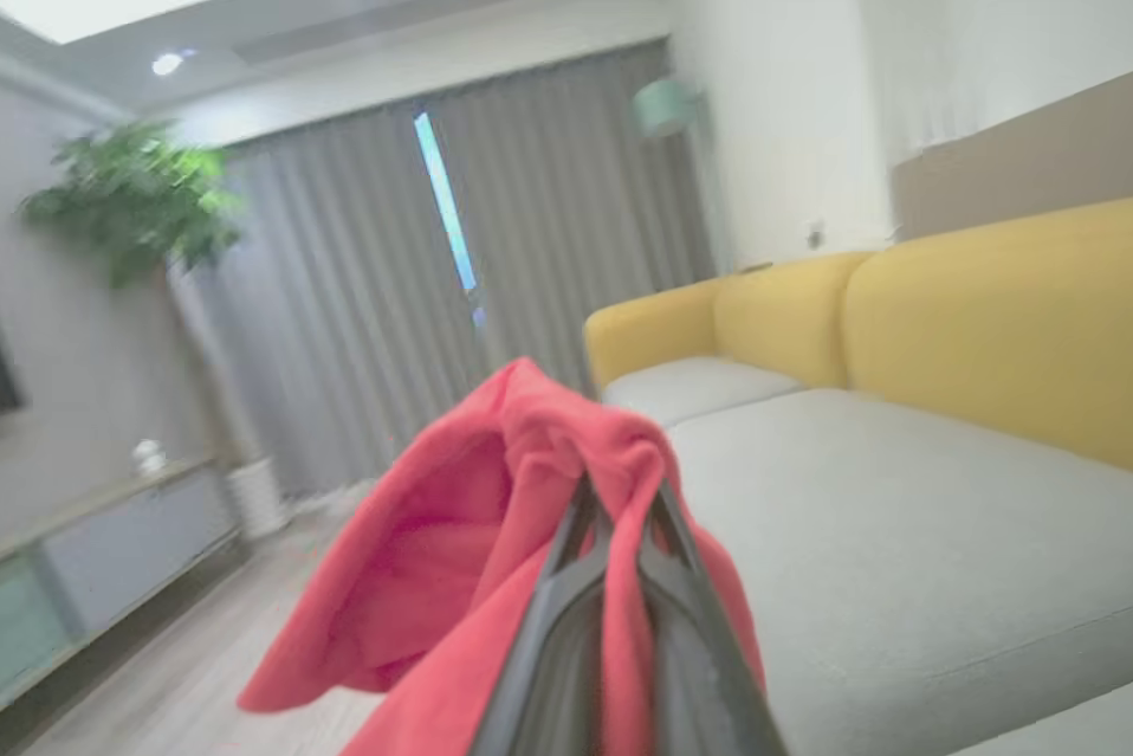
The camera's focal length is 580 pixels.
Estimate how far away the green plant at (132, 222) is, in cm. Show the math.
Physical size ≈ 62.0 cm
Opposite edges: (112, 129), (145, 277)
Size in the image = √((145 - 112)² + (277 - 129)²) = 152 px
Distance = focal length × physical size / size in the image = 580 × 62.0 / 152 = 236.6 cm
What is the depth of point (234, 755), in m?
1.206
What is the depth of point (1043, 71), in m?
1.344
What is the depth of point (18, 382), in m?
1.880
